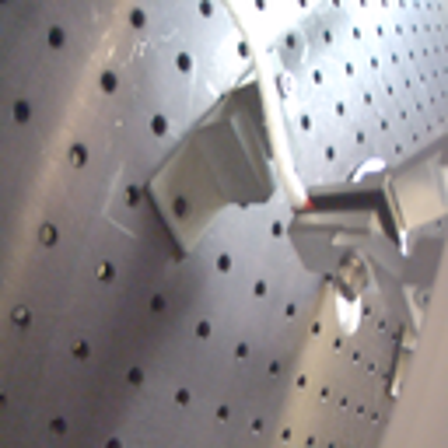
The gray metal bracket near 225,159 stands 29 mm high.
